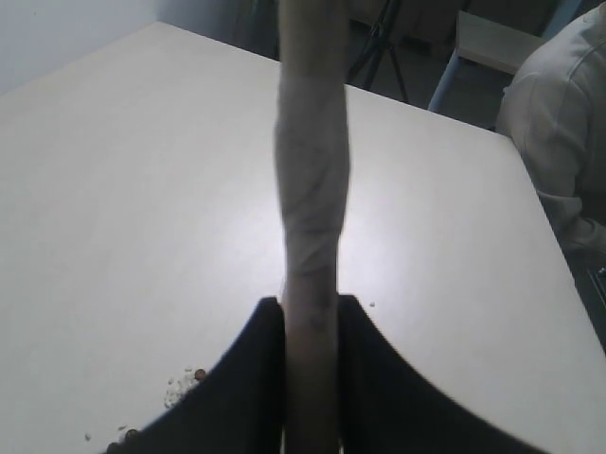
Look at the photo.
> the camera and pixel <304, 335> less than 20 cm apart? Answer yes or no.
yes
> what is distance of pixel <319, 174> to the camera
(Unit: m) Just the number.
0.092
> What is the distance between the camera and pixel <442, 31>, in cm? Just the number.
337.8
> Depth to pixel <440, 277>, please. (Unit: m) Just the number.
0.477
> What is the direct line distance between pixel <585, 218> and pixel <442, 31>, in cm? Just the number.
291.5
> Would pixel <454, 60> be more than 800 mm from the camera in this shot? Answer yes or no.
yes
